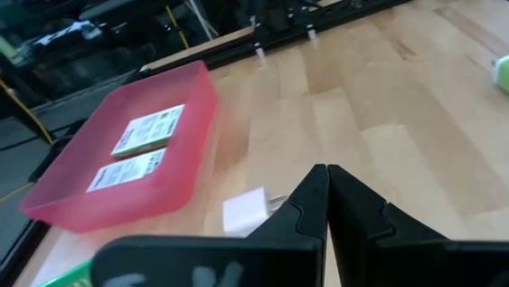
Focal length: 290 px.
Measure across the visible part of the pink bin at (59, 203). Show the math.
Real size ≈ 27.7 cm
Edges: (79, 232), (208, 73)
Size in pixels = √((208 − 79)² + (232 − 73)²) = 205 px
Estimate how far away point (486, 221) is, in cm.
22.1
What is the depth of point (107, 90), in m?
3.114
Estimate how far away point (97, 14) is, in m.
0.852
